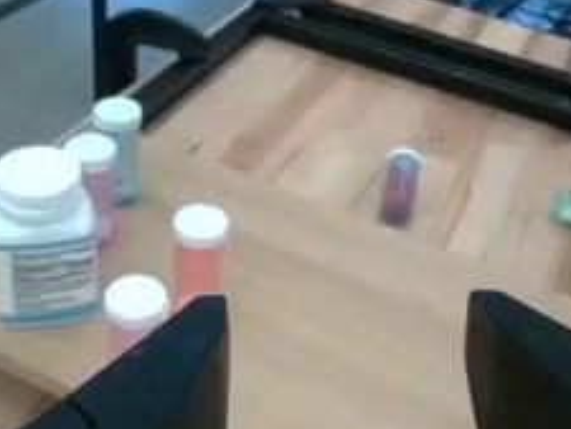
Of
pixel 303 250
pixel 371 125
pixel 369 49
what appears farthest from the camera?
pixel 369 49

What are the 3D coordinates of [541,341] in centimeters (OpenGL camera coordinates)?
(2.7, -1.3, -8.8)

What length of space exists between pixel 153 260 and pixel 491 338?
1.225ft

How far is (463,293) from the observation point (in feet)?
1.531

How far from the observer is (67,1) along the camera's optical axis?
2.678 m

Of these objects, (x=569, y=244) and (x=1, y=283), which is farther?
(x=569, y=244)

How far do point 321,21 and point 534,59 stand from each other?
0.702 feet

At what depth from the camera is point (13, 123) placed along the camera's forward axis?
2.092 meters

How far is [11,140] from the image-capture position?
2.018 metres

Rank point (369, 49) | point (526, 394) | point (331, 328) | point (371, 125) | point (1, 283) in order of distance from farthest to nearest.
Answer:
point (369, 49) → point (371, 125) → point (331, 328) → point (1, 283) → point (526, 394)

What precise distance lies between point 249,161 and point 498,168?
0.199m

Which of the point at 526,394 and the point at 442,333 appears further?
the point at 442,333

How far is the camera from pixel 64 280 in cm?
39.2

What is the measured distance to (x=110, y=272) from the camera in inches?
17.49

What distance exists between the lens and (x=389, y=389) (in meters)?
0.405

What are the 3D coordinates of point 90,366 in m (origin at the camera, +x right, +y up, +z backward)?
(-0.093, -0.072, -0.393)

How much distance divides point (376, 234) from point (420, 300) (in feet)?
0.191

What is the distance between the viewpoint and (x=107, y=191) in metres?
0.443

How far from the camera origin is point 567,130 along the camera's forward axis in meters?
0.717

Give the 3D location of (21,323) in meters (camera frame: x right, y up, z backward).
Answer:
(-0.130, -0.054, -0.403)

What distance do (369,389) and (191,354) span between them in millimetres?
329

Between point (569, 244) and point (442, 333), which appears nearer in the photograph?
point (442, 333)

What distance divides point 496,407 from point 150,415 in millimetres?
42
